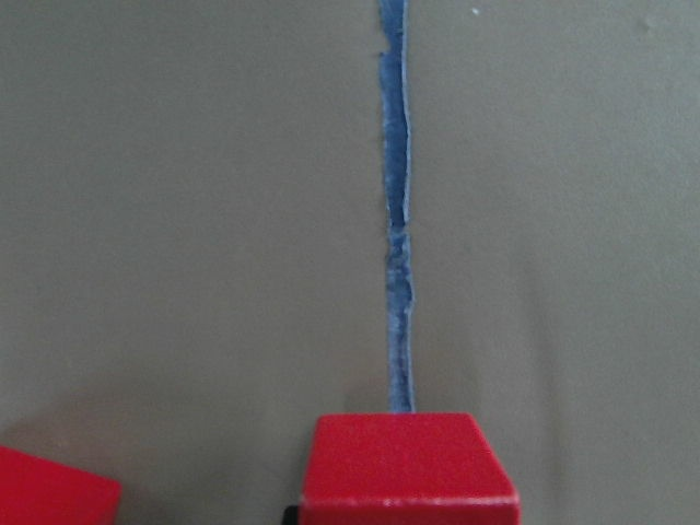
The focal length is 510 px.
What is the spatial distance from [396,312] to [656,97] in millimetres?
110

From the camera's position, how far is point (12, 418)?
17.1 cm

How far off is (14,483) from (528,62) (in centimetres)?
21.0

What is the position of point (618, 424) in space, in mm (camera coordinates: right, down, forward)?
(90, 56, 171)

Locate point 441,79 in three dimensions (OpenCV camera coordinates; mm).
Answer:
(29, -59, 163)

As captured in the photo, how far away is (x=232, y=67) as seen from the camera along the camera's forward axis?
16.3 centimetres

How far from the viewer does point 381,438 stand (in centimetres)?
13.7

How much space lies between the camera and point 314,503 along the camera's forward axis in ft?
0.35

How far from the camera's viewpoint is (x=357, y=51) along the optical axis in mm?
163

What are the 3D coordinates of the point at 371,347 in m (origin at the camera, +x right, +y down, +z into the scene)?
(0.007, 0.029, 0.169)

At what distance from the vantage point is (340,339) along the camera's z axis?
0.554 feet

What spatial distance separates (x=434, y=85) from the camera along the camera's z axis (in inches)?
6.44

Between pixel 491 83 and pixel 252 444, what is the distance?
0.14m

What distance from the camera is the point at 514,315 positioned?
0.17 meters

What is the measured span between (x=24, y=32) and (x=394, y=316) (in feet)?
0.50

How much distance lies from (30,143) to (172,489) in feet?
0.41

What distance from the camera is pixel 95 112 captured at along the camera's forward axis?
16.4 cm

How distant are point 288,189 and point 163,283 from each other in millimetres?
52
